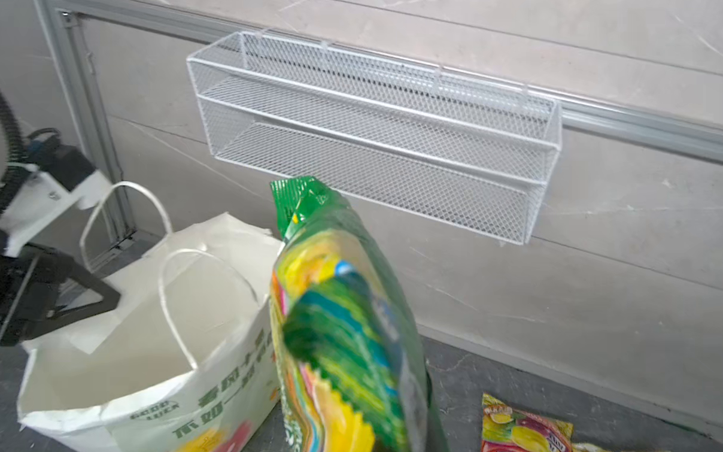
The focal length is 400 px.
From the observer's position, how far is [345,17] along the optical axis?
51.0cm

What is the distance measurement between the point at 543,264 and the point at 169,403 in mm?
479

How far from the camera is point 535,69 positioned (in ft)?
1.458

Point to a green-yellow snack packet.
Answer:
(345, 364)

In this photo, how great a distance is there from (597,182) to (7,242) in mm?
591

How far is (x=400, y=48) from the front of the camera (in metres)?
0.500

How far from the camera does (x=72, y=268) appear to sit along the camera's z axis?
0.372 metres

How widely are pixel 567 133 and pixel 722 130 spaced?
0.539 ft

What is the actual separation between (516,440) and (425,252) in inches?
10.94

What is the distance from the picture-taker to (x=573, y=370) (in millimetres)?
646

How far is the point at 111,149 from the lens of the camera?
32.36 inches

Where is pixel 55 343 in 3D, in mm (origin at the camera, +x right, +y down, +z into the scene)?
(-259, 92, 395)

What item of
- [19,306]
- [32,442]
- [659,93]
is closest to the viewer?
[19,306]

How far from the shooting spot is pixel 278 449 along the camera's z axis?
568 mm

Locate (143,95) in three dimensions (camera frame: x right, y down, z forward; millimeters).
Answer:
(-360, -209, 722)

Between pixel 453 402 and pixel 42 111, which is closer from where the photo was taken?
pixel 453 402

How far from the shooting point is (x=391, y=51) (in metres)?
0.507

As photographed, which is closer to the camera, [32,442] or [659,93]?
[659,93]
